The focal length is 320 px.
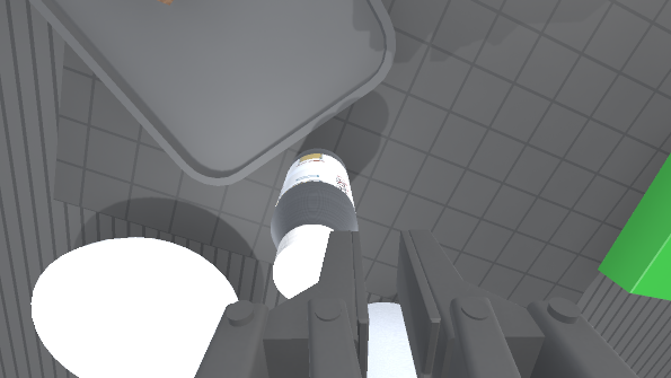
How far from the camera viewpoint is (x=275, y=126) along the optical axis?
0.214 m

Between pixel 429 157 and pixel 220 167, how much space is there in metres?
0.149

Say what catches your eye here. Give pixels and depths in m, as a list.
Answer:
- bowl (131, 314): 0.264 m
- block (662, 230): 0.227 m
- bottle (309, 218): 0.134 m

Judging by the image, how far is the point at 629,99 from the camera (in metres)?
0.218

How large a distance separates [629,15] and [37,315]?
0.436 m

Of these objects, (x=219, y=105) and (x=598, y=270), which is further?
(x=598, y=270)

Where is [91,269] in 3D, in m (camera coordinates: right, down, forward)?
(-0.180, 0.059, 0.234)

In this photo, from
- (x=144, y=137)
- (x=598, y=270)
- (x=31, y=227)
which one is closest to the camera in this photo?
(x=144, y=137)

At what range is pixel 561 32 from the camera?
20.2cm

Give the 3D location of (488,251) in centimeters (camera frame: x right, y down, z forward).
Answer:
(12.7, 5.1, 25.9)

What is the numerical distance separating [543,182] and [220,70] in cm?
24.3

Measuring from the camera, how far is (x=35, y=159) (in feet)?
0.730

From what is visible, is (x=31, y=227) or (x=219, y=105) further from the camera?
(x=31, y=227)

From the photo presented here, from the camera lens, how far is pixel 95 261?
230mm

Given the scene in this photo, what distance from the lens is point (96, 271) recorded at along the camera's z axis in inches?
9.35

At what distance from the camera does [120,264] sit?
244 mm

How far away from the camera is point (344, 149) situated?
225mm

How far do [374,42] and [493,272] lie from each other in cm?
20.8
